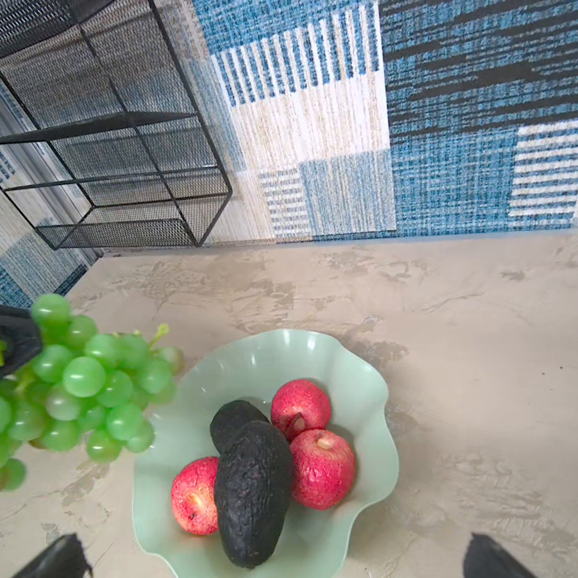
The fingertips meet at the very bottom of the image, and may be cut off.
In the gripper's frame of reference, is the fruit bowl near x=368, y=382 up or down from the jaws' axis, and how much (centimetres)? Down: 8.8 cm.
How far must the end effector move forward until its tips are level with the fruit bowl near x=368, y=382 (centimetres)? Roughly 21.3 cm.
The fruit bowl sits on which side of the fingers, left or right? Right.
